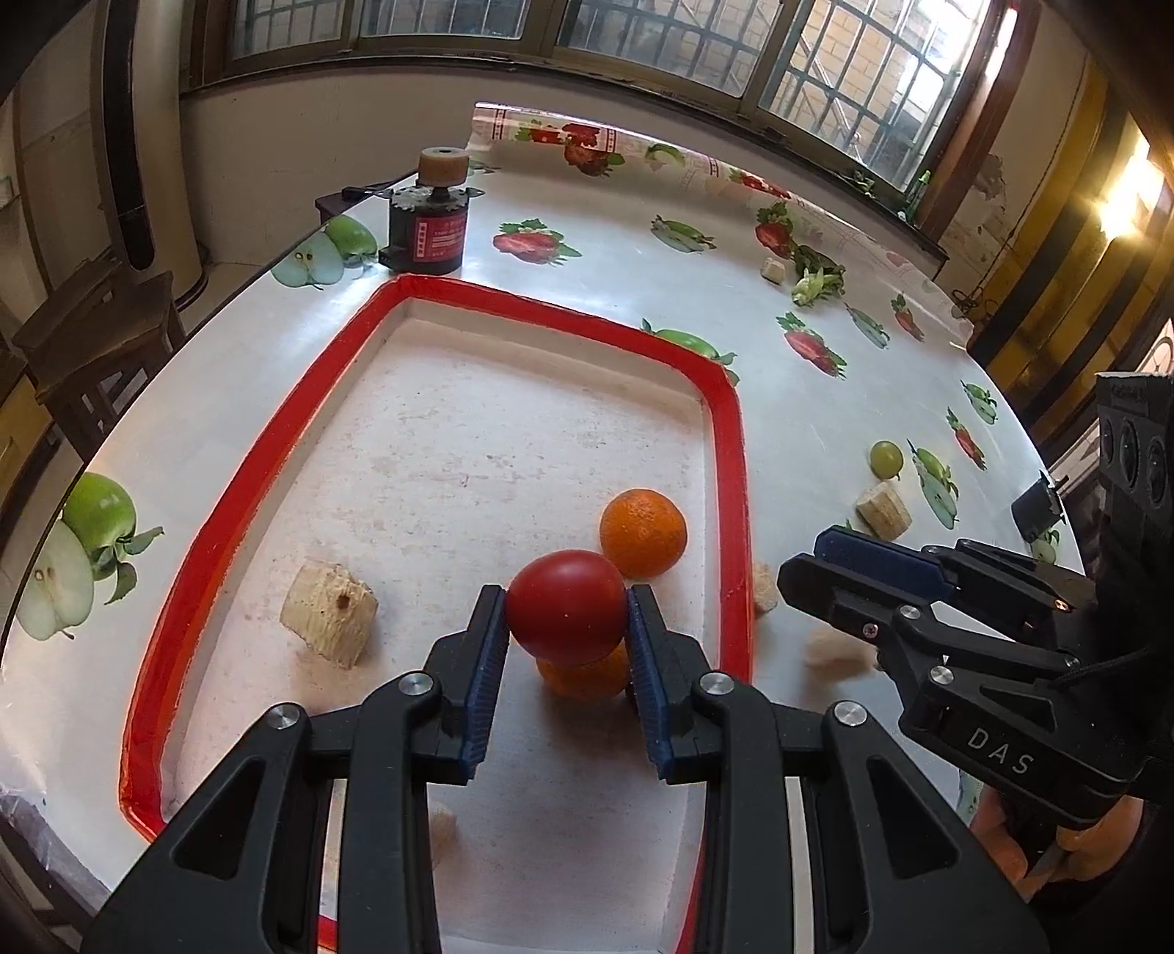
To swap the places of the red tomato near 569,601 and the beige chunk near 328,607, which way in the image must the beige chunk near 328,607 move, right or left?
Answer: right
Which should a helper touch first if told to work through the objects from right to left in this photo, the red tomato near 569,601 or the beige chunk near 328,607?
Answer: the red tomato
